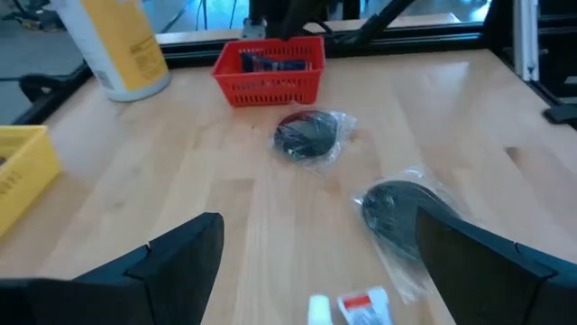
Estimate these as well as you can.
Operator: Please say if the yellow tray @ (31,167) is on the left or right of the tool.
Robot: left
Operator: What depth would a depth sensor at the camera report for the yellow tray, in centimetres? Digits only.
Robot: 32.1
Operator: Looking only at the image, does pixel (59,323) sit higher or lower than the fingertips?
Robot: lower
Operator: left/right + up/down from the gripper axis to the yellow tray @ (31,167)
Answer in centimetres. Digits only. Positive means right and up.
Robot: -30.0, -5.5
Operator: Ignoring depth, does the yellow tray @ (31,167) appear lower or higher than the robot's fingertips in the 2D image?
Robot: higher
